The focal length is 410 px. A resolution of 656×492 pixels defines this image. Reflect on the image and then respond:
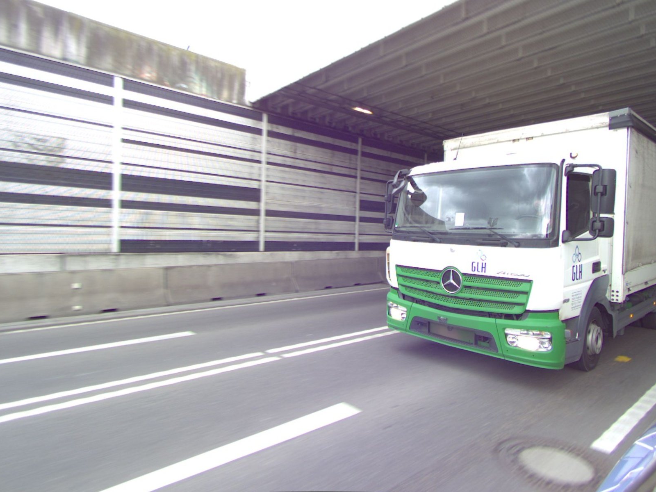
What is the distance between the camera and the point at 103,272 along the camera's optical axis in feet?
26.8

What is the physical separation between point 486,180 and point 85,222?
8418 millimetres

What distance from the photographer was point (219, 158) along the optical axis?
11.2 meters

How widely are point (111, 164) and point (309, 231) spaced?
6.10 m

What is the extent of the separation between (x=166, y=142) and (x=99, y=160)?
1627 mm

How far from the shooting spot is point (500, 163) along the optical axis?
472 centimetres

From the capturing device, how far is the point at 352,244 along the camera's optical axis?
1461 cm

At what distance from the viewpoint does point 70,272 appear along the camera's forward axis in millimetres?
7813

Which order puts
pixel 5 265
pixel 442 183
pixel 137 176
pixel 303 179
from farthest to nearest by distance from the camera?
pixel 303 179
pixel 137 176
pixel 5 265
pixel 442 183

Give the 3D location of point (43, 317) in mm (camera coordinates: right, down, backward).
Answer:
(-5243, 1275, -7436)

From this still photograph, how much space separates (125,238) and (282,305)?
4151 millimetres

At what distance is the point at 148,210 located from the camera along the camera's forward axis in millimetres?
10016

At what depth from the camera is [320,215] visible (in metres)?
13.6

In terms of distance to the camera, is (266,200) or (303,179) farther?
(303,179)

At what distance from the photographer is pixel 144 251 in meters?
10.0

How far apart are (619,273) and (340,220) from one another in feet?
31.9

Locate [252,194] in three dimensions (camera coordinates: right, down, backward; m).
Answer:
(-2.20, -1.45, -11.87)

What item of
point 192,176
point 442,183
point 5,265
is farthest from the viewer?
point 192,176

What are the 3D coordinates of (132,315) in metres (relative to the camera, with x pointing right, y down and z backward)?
(-3.78, 1.28, -7.82)

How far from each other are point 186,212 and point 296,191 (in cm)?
364

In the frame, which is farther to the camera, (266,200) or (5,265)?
(266,200)

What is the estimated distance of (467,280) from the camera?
4.87m

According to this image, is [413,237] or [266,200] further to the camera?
[266,200]
